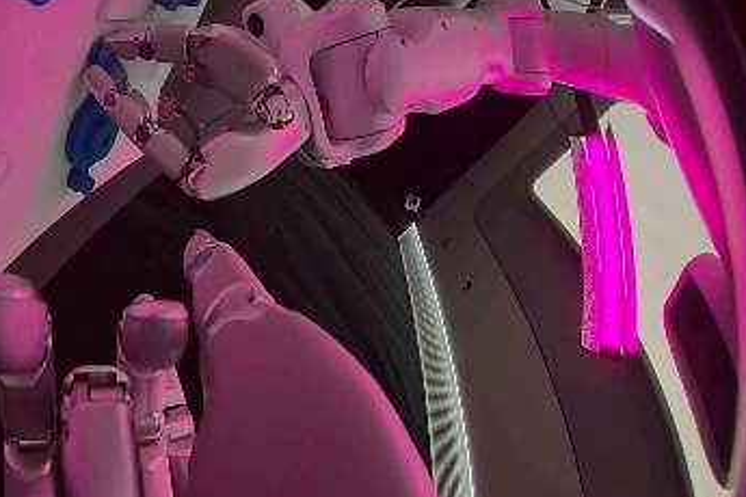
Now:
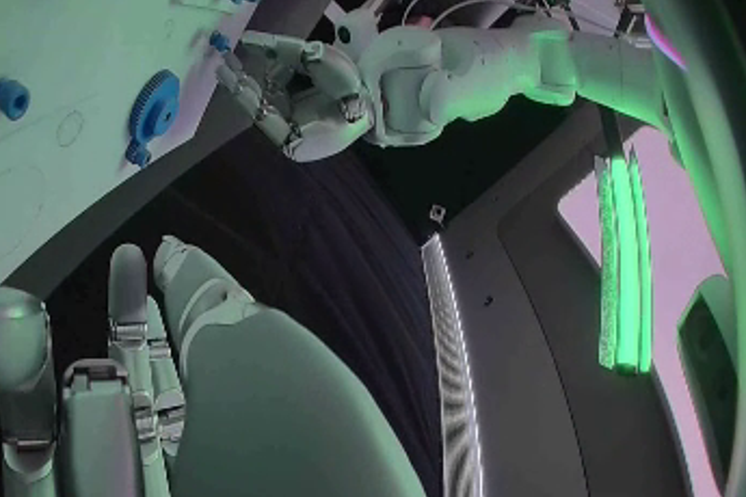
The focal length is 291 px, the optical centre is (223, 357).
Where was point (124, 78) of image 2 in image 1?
[51, 108]
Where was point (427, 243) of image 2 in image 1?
[403, 233]
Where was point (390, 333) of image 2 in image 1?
[370, 328]
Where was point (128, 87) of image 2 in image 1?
[57, 115]
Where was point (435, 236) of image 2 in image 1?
[412, 226]
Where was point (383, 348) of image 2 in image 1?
[364, 344]
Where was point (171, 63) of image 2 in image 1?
hidden
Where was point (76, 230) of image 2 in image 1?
[25, 265]
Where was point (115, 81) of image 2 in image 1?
[41, 113]
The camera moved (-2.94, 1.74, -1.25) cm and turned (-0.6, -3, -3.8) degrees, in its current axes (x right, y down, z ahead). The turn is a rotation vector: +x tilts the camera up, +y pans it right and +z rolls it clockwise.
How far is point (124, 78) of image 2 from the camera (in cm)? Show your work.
Same point in image 1: (51, 108)
Lens distortion: too large to triangulate
Depth by eye ~ 17.1 cm
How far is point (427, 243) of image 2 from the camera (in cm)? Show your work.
Same point in image 1: (403, 233)
Lens distortion: too large to triangulate
Depth by eye ~ 261.9 cm
